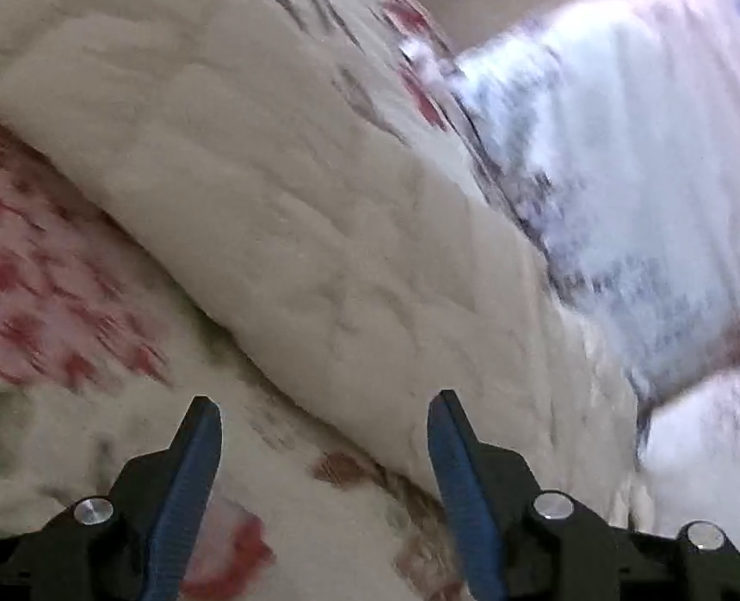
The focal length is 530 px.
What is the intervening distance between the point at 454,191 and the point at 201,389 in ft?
0.637

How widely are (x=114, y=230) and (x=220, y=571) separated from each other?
0.095 metres

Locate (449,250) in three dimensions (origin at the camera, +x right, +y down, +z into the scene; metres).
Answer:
(0.039, -0.024, 0.257)

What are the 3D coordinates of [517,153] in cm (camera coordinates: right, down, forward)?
(12.7, -12.4, 43.1)

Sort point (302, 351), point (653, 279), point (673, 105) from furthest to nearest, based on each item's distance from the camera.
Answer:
point (653, 279), point (673, 105), point (302, 351)

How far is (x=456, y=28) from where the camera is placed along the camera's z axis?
21.10 inches

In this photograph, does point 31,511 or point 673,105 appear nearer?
point 31,511

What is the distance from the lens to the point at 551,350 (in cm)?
31.6

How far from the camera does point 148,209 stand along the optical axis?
5.06 inches

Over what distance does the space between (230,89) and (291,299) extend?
2.94 inches

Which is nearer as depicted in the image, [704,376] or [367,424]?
[367,424]

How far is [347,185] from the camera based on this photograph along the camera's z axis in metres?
0.213

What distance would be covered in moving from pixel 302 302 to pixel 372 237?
5.6 centimetres

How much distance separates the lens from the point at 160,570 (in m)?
0.070

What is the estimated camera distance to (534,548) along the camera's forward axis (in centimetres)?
7.5

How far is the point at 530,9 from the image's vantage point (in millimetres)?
492

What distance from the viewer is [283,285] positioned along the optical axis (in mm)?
165

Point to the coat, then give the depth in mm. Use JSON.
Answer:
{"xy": [262, 197], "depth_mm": 166}
